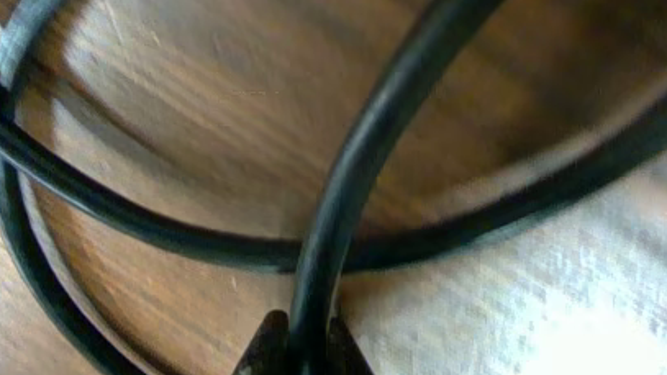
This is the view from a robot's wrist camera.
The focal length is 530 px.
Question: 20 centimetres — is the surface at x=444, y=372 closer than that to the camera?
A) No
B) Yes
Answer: B

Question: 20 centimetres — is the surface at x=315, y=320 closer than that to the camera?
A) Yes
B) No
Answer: A

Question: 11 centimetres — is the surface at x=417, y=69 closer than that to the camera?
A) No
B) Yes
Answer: B

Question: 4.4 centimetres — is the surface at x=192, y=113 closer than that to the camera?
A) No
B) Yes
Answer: A

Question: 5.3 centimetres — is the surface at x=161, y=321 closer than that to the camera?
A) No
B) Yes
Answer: A

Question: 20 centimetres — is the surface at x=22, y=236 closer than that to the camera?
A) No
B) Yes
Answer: B

